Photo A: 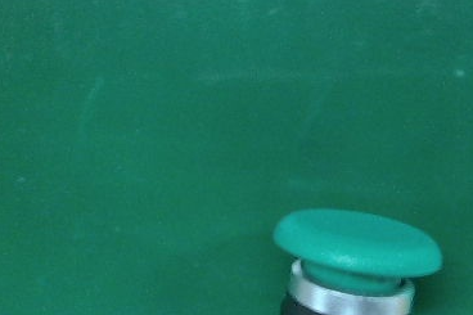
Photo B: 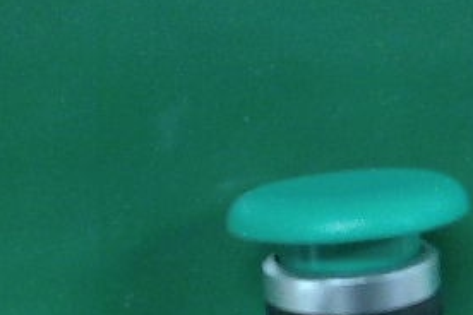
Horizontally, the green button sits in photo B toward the right.
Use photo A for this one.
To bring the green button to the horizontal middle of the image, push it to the left.
